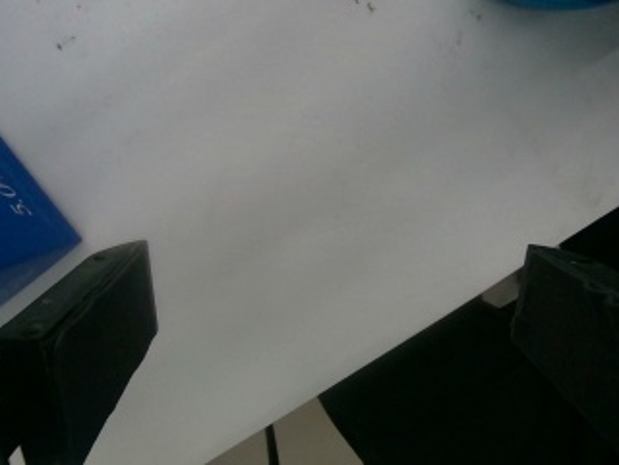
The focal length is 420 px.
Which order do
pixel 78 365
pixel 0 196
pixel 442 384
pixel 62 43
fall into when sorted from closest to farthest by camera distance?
1. pixel 78 365
2. pixel 0 196
3. pixel 62 43
4. pixel 442 384

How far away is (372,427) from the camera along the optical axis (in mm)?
341

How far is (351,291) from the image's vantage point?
0.742 ft

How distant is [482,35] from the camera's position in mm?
209

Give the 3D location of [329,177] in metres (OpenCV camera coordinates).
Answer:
(0.010, -0.028, 0.216)

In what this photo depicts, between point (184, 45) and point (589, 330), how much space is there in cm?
19.9

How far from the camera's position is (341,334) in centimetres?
23.0

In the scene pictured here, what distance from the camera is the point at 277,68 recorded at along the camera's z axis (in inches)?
8.08

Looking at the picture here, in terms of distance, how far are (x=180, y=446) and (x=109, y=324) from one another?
0.642 feet

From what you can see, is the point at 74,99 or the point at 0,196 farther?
the point at 74,99

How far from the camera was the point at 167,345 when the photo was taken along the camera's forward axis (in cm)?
22.5

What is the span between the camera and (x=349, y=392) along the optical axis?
13.32 inches

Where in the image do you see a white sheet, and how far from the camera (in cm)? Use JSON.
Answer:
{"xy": [296, 175], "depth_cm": 21.4}

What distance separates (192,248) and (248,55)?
0.331 ft

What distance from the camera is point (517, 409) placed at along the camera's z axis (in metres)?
0.330

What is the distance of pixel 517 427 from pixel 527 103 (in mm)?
248

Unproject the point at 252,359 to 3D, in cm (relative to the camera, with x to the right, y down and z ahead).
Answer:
(-3.2, 7.0, 22.9)

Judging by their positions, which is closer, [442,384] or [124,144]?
[124,144]
